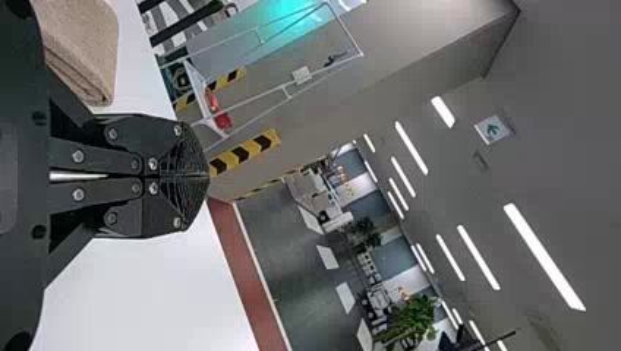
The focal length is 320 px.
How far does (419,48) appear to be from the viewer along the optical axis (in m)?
2.25

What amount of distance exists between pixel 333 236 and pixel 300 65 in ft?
27.36

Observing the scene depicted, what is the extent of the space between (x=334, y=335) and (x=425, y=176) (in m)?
3.69

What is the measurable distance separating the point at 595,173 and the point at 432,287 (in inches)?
471.83

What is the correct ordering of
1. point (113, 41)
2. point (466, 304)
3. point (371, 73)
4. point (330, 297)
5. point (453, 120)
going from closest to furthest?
point (113, 41), point (371, 73), point (453, 120), point (330, 297), point (466, 304)

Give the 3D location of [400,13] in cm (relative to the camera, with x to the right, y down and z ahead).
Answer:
(63.5, -119.6, 235.5)

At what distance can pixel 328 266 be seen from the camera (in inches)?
268.35

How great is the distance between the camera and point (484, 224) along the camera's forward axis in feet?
15.78

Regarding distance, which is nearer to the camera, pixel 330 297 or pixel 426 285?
pixel 330 297

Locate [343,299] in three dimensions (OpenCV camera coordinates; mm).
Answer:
(580, 2578, 6535)

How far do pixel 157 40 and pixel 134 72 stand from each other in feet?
6.12

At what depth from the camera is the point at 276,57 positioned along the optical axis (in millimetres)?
2495

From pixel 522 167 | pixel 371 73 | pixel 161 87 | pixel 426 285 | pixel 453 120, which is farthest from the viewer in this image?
pixel 426 285

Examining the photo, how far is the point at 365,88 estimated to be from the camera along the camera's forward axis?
7.447 ft

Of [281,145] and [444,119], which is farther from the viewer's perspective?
[444,119]

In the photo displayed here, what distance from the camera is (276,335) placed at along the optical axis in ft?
9.08

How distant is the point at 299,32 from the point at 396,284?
1275.4 centimetres

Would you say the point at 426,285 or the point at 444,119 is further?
the point at 426,285

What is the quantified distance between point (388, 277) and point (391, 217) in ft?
8.47

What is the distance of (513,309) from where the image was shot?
5.44 m

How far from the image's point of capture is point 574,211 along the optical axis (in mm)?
2675

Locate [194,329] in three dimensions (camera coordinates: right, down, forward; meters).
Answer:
(-0.156, 0.201, 0.407)

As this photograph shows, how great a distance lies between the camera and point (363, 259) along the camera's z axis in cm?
1387.3
